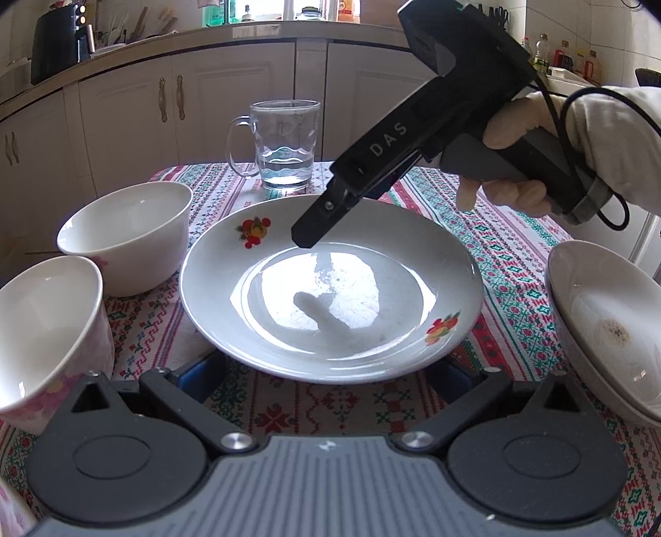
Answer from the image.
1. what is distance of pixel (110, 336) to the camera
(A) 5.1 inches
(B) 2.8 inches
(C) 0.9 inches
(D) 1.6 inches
A
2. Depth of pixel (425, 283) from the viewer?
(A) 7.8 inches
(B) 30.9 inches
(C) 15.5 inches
A
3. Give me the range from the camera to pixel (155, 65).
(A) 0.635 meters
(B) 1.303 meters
A
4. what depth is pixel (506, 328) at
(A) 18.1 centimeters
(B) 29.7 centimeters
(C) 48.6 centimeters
A
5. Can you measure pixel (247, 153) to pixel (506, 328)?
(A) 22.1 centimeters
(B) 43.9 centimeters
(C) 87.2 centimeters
C
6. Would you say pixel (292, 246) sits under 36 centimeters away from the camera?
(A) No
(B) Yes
B
